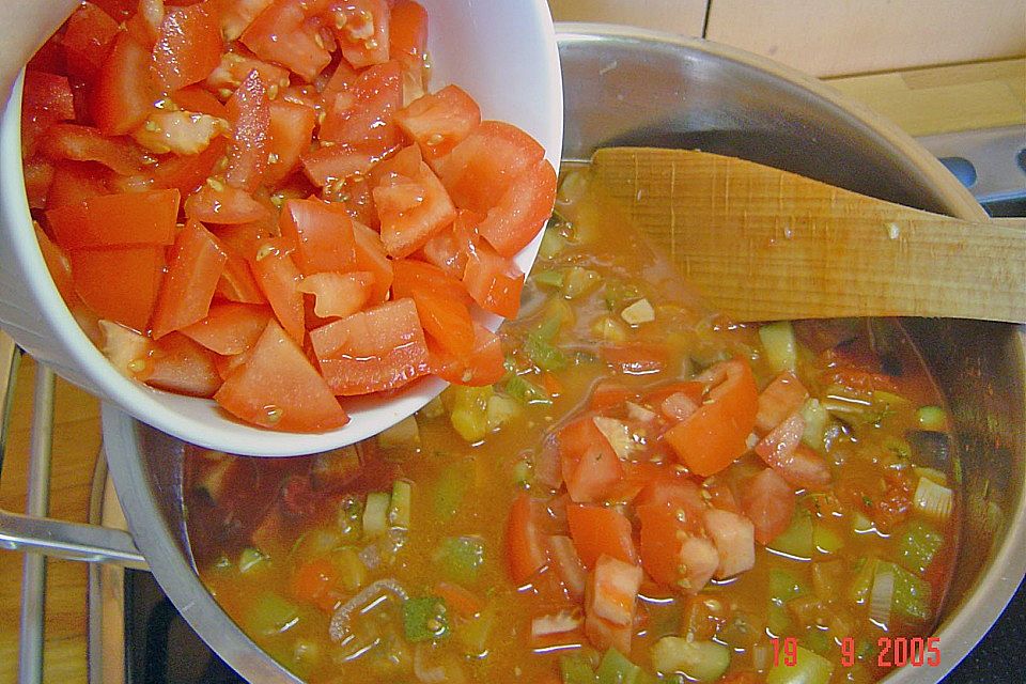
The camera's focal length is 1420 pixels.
Question: Edge to edge, how wide is the red tomato at (x=280, y=388) in inches?
Answer: 0.8 inches

Question: Depth reading at the red tomato at (x=280, y=388) in inches?
Answer: 13.4 inches

